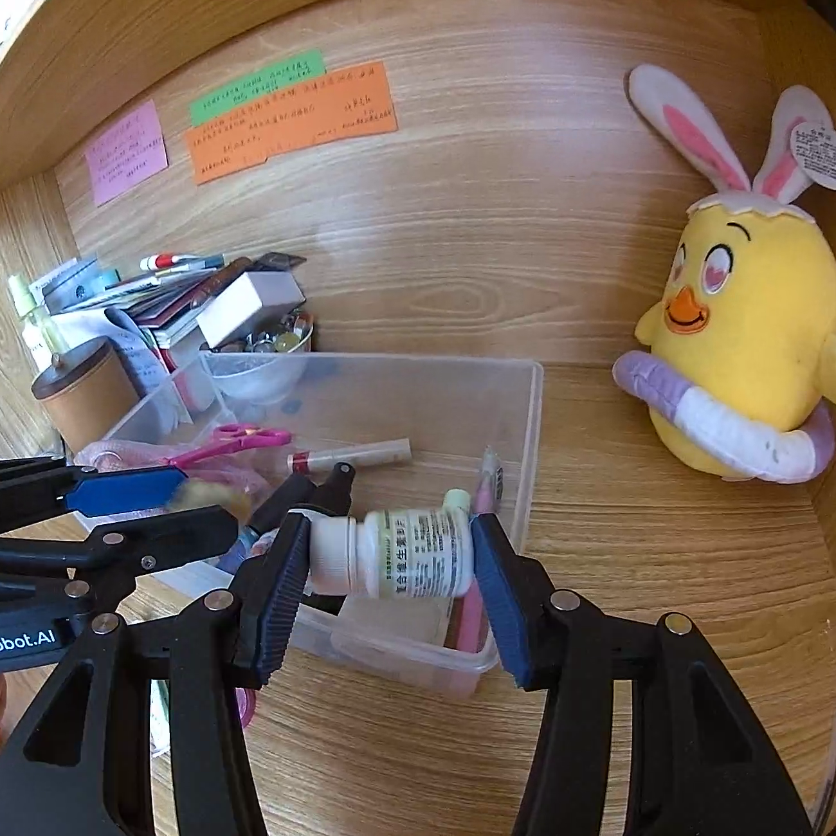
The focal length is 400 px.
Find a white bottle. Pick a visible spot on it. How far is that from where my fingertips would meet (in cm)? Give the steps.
Where the fingertips would meet: pixel (391, 536), depth ≈ 12.9 cm
White bottle: pixel (397, 552), depth ≈ 11.0 cm
Ahead = object depth − fingertip depth = 11.0 − 12.9 = -1.9 cm
Right of the fingertips ≈ 0.2 cm
Down from the fingertips ≈ 0.0 cm
Straight-line distance = √(ahead² + right² + down²) = √((-1.9)² + 0.2² + 0.0²) = 1.9 cm
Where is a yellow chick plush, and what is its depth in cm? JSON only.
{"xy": [708, 402], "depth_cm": 14.5}
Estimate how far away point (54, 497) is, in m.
0.122
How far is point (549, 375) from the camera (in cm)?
31.7
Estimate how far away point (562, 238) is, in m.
0.261
